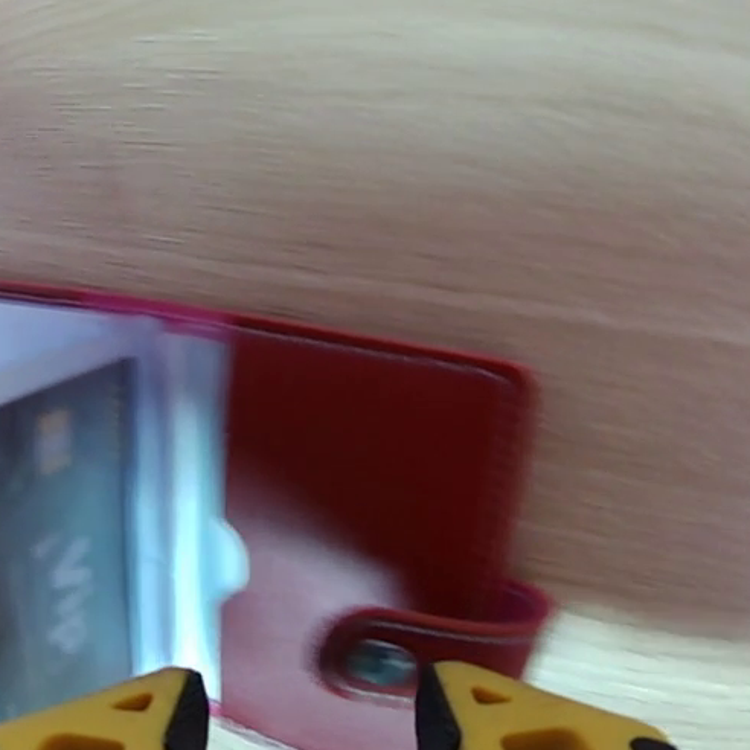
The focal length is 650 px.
Input: What lateral correction lines the TCP up with the card holder at (372,430)? (Unit: mm)
Output: right by 9 mm
Input: What lateral correction lines the TCP up with the grey credit card at (37,535)? (Unit: mm)
Output: left by 48 mm
Input: What's the forward offset of the grey credit card at (37,535) from the fingertips along the tool axis? (Unit: mm)
Output: 19 mm
Input: Report the distance the card holder at (372,430) lies ahead of the fingertips along the gripper's heading. (Unit: mm)
Output: 40 mm
